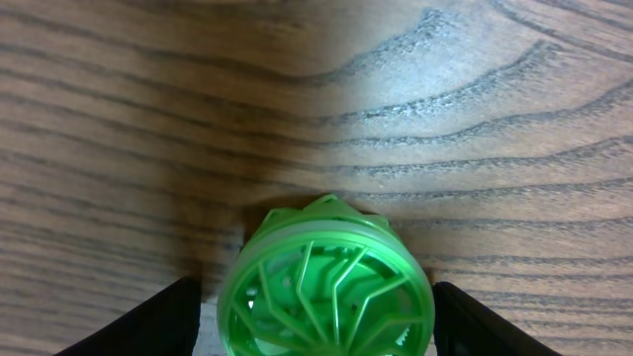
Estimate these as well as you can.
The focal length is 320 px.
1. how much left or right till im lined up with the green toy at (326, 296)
0.003 m right
